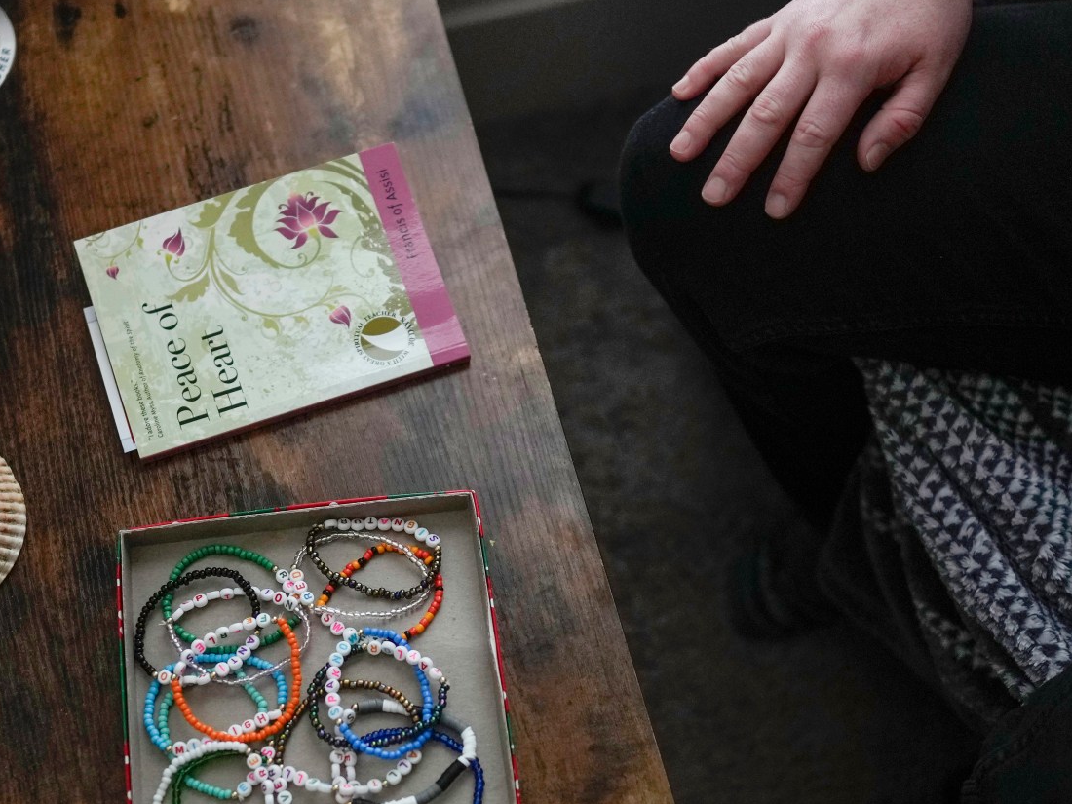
Q1. I'd like to know the width of the floral book cover at (265, 302). I need it in cm.
A1. 10.3

Q2. Give the true size of the floral book cover at (265, 302) along its longest axis. I need it in cm.
A2. 16.2

Q3. What's the camera's distance to the floral book cover at (265, 302)? I need it in cm.
A3. 79.6

